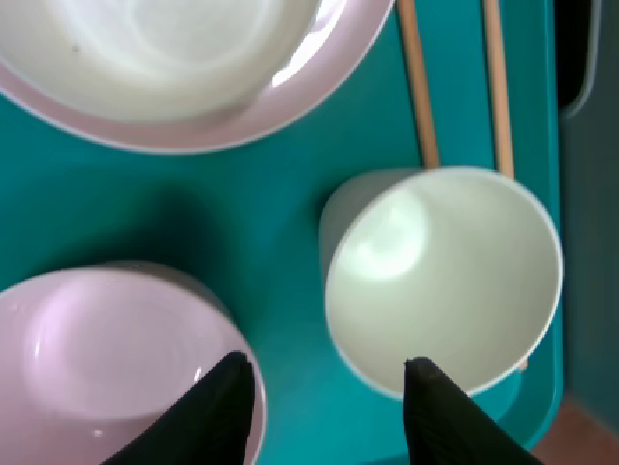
how much distance between gripper fingers and the teal tray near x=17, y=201
Use mm.
171 millimeters.
